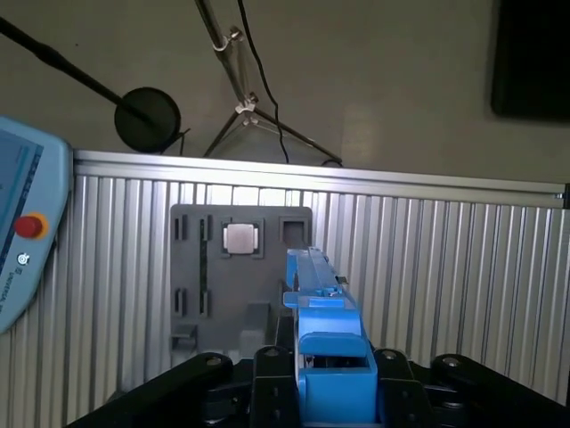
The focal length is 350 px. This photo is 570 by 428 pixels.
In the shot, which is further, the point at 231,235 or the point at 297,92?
the point at 297,92

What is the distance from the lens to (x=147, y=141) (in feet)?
4.146

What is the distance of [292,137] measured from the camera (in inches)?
51.66

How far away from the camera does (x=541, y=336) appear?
54.2cm

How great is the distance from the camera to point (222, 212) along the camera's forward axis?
1.677ft

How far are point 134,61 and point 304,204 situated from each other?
112.4cm

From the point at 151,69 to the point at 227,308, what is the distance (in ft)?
3.690

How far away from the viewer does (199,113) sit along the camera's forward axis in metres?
1.313

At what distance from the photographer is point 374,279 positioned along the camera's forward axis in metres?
0.532

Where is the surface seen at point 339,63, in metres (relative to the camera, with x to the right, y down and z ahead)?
(0.211, -0.594, 1.345)

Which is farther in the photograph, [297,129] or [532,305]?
[297,129]

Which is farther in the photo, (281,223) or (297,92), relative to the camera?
(297,92)

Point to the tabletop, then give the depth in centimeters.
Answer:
(445, 259), 53.6 centimeters

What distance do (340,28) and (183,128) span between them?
709 millimetres

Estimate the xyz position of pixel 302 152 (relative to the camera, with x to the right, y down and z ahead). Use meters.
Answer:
(0.066, -0.249, 1.317)

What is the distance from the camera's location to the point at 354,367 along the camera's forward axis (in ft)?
0.353

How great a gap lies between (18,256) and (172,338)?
9.30 inches

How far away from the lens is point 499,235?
0.538 m
